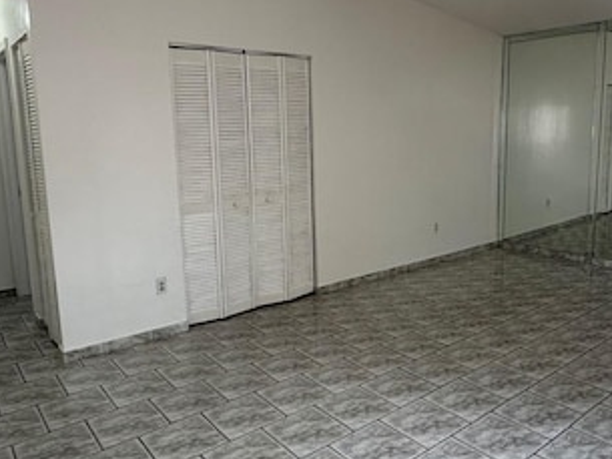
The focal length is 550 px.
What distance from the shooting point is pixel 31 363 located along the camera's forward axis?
3.63m

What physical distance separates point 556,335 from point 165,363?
2641 millimetres

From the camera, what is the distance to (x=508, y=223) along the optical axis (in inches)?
253

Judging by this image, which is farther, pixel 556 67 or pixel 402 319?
pixel 556 67

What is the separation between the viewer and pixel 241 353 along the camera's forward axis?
369cm

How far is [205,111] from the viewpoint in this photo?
3.99m

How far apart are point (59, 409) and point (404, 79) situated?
395 cm

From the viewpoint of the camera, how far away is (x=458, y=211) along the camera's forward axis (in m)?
5.93

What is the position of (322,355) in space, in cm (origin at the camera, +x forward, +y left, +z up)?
(360, -11, -82)

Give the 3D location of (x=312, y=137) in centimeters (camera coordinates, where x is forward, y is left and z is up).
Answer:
(460, -6, 79)

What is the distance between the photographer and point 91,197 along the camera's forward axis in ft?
11.7

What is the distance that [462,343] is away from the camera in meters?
3.68

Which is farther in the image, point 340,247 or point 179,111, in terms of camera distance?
point 340,247

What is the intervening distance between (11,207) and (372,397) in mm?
3652

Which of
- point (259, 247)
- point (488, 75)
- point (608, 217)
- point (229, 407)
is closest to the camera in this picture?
point (229, 407)

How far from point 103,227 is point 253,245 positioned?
1204mm

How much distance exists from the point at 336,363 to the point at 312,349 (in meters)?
0.28

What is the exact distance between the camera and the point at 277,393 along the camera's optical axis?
3.12m

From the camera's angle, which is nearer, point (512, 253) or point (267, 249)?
point (267, 249)

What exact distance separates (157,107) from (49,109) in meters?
0.68

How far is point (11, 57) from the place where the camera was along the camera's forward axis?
3.93 metres

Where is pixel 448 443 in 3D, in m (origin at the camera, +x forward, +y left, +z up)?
(2.56, -0.67, -1.00)

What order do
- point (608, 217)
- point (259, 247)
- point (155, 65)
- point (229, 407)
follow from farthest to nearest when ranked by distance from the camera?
point (608, 217) > point (259, 247) > point (155, 65) > point (229, 407)
